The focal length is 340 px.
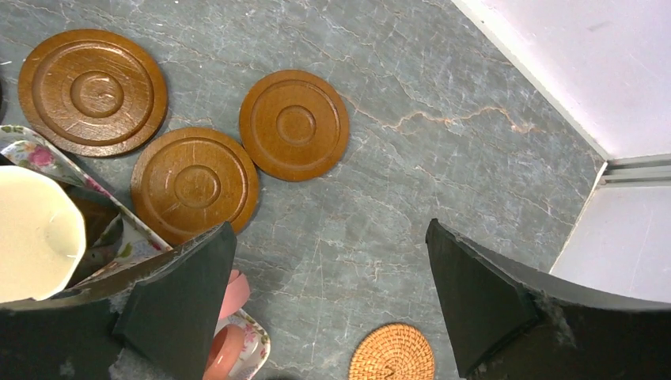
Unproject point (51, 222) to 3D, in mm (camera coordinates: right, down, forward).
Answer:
(-159, 18, 191)

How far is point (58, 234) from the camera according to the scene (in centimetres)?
19.1

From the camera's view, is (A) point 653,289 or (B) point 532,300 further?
(A) point 653,289

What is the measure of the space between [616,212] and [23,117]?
0.661 meters

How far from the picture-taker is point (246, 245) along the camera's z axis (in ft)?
1.085

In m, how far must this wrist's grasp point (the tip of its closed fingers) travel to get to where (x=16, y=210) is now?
0.178

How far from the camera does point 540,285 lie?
0.079 m

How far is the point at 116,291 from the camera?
0.245 ft

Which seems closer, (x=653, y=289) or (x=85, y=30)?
(x=85, y=30)

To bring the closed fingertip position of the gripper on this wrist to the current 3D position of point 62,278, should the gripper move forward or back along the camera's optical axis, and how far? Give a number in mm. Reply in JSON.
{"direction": "forward", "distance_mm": 40}

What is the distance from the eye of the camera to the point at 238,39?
0.333m

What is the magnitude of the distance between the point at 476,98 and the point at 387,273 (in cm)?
23.3

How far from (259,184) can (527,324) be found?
0.289 metres

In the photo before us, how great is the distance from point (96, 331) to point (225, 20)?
0.334 metres

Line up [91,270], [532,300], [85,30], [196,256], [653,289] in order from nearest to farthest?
[532,300] < [196,256] < [91,270] < [85,30] < [653,289]

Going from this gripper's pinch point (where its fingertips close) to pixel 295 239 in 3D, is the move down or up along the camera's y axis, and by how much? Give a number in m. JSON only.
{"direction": "down", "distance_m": 0.032}

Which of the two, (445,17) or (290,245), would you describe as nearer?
(290,245)

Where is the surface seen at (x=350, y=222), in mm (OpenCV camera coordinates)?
(18, 33, 361)

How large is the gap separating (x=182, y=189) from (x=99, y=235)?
0.074 meters

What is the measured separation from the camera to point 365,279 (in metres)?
0.364

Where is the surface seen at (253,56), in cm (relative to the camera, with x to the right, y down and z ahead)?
(-7.9, -13.3, 33.7)

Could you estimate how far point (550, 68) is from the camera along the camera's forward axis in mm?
419

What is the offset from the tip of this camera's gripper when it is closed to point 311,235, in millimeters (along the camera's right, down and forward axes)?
(-21, 28, 199)

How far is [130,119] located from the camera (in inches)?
11.70

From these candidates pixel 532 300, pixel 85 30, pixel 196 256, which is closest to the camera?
pixel 532 300

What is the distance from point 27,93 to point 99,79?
0.053m

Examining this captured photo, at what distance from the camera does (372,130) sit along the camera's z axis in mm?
369
